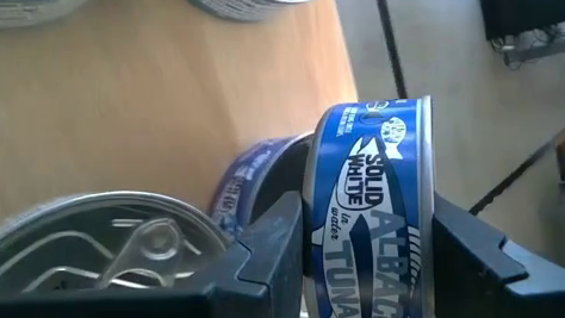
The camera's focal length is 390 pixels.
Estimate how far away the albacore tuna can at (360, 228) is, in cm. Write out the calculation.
Real span ≈ 2.8 cm
Endpoints: (309, 230), (429, 226)
Span in pixels = √((429 − 309)² + (230 − 226)²) = 120 px
Depth = focal length × real span / span in pixels = 390 × 2.8 / 120 = 9.1 cm
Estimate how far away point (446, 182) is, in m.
2.05
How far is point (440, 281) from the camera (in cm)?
8.6
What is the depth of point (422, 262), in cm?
8.8
